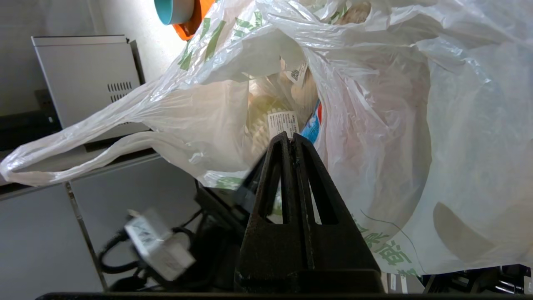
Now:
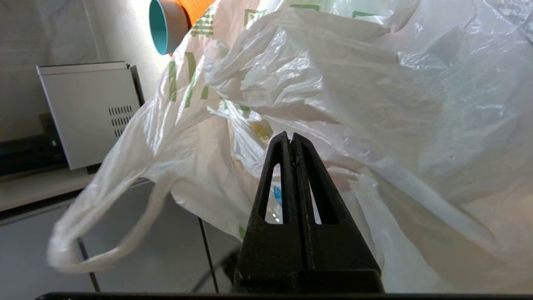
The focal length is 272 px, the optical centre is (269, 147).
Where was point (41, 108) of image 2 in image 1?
[36, 83]
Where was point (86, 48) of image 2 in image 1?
[83, 21]
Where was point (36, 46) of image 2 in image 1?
[29, 17]
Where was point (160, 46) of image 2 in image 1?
[164, 17]
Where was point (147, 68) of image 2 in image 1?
[148, 43]
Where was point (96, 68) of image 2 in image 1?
[95, 41]
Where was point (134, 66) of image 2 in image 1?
[134, 41]
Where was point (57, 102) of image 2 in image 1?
[54, 76]
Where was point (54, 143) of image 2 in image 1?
[50, 120]
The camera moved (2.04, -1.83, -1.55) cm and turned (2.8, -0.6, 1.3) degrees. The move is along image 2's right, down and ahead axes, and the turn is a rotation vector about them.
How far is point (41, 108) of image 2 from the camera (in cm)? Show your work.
Match in image 1: (36, 83)
Lens distortion: small
Without the rotation = (36, 83) rotated by (-2.8, 0.6, -1.3) degrees = (42, 103)
Disparity in y = 103 − 108 = -5 px, too small to triangulate
Depth ≈ 106.7 cm
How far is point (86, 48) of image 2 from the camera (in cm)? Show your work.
Match in image 1: (83, 21)
Lens distortion: small
Without the rotation = (83, 21) rotated by (-2.8, 0.6, -1.3) degrees = (88, 42)
Disparity in y = 42 − 48 = -6 px, too small to triangulate
Depth ≈ 113.6 cm
